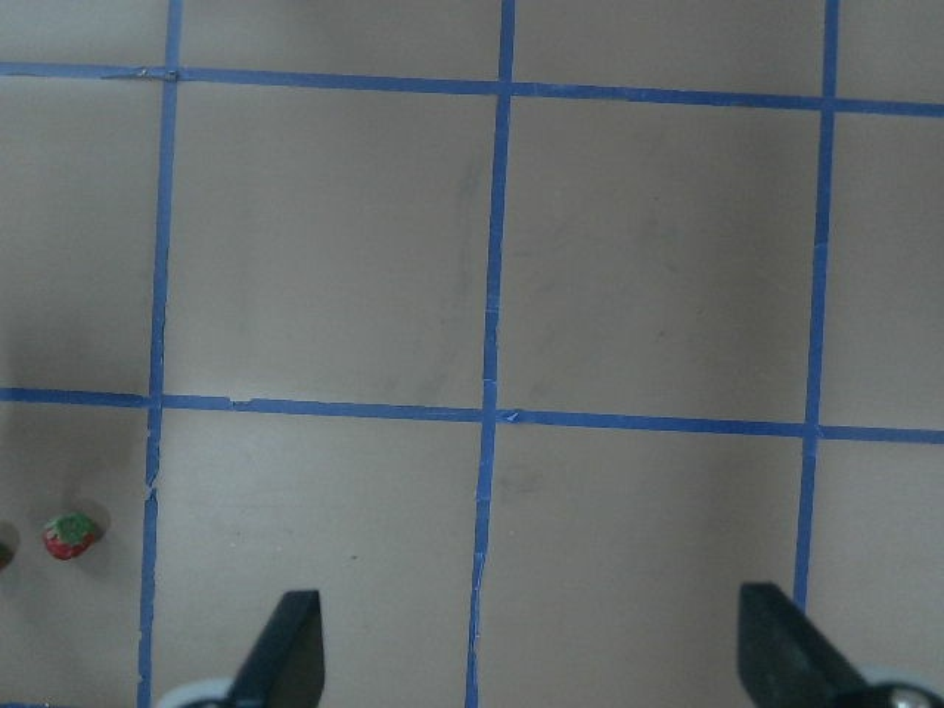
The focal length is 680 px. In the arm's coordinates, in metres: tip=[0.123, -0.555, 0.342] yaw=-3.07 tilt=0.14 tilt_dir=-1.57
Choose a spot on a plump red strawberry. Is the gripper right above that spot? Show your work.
Plump red strawberry: at (70, 534)
Spot straight below the gripper: (492, 453)
Offset right in the picture: about -0.298 m
Offset up in the picture: about -0.049 m
Picture right, in the arm's axes = (cos(yaw), sin(yaw)) = (cos(-3.07), sin(-3.07)) = (-0.997, -0.072)
Picture up, in the arm's axes = (-sin(yaw), cos(yaw)) = (0.072, -0.997)
Move = offset right * picture right + offset up * picture up = -0.298 * (-0.997, -0.072) + (-0.049) * (0.072, -0.997) = (0.294, 0.070) m
Goal = tip + move = (0.123, -0.555) + (0.294, 0.070) = (0.417, -0.485) m
Length of the move = sqrt(0.294^2 + 0.070^2) = 0.302 m
Lined up (within 0.02 m)? 0.302 >= 0.02, so no
